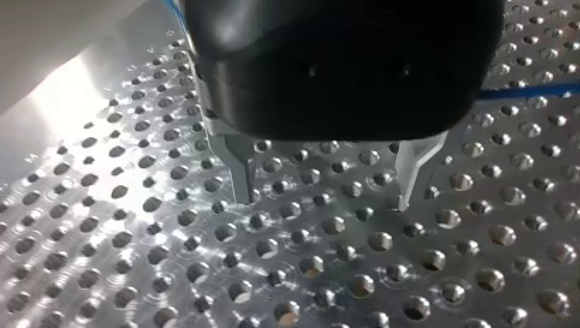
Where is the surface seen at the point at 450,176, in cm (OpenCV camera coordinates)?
(6.8, 0.5, 18.2)

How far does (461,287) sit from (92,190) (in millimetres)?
168

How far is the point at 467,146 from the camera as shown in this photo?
0.627 feet

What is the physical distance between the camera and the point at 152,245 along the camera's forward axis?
7.13 inches

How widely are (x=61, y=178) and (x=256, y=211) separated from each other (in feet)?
0.341

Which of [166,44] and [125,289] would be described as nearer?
[125,289]

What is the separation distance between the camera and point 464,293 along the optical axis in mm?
149

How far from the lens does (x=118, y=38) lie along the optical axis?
298 millimetres

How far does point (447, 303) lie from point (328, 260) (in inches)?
1.75

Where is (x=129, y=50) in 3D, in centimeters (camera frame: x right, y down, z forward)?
(-10.5, -7.5, 28.7)

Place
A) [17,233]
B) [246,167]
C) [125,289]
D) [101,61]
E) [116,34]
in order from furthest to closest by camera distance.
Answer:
[116,34] > [101,61] > [17,233] > [125,289] > [246,167]

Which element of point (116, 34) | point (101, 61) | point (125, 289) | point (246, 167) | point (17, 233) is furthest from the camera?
point (116, 34)

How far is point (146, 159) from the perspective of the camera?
0.217 m

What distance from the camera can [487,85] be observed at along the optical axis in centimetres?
21.7

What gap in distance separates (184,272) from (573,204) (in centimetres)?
15.4

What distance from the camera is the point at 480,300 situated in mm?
146

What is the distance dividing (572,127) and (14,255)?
0.822 feet

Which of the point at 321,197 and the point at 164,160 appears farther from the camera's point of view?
the point at 164,160

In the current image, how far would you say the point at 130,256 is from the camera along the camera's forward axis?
0.587 ft

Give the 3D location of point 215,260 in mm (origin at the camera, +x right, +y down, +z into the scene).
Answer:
(-30, 39, 172)

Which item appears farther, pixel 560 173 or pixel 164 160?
pixel 164 160

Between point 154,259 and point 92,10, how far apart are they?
23.9 centimetres

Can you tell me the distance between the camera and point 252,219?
18.3 centimetres
